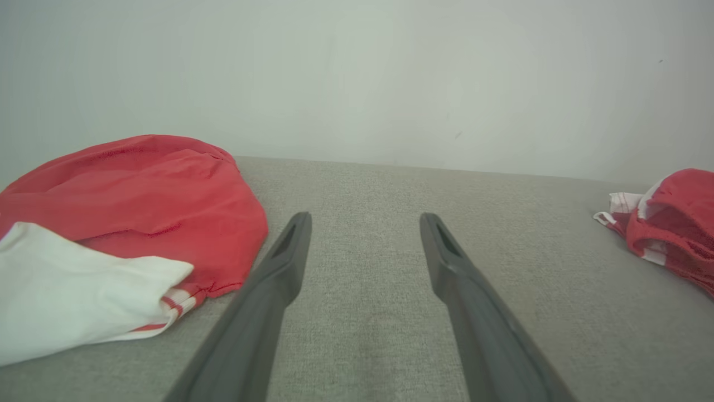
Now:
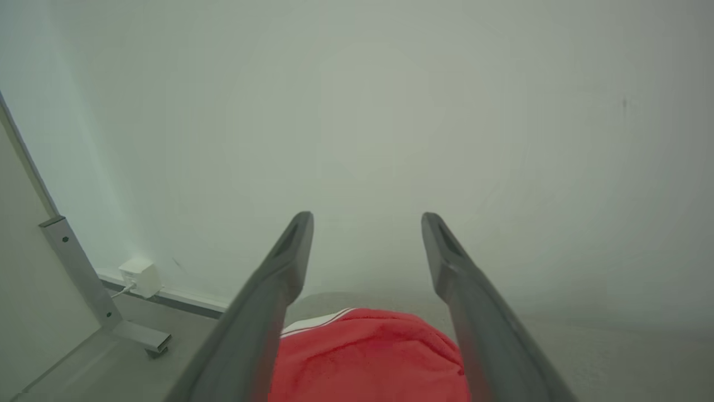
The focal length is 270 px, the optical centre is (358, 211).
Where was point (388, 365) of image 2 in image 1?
[148, 164]
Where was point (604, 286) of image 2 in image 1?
[390, 148]
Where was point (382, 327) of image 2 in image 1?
[151, 143]
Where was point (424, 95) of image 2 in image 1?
out of view
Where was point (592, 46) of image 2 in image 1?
out of view
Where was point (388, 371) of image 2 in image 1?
[145, 166]
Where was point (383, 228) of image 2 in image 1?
[199, 104]
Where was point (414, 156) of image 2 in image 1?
[213, 20]
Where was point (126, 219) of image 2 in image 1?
out of view
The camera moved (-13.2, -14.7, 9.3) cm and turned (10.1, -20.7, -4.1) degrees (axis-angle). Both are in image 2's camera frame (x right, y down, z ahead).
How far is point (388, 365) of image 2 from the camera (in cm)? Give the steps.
Same point in image 1: (148, 164)
Lens distortion: small
With the camera's turn undone = (148, 164) rotated by (-10.1, 20.7, 4.1) degrees = (278, 207)
Shift in y = 207 - 365 = -158 px
Pixels from centre = 207 - 211 = -4 px
Depth = (focal length * move down - pixels from centre * move ahead) / shift = (270 * (-14.7) - (-4) * 9.3) / (-158) = (-3969 - (-37.2)) / (-158) = -3931.8 / (-158) = 24.9 cm
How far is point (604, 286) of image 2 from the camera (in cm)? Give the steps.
Same point in image 1: (390, 148)
Lens distortion: too large to triangulate
Estimated depth ~ 42.3 cm
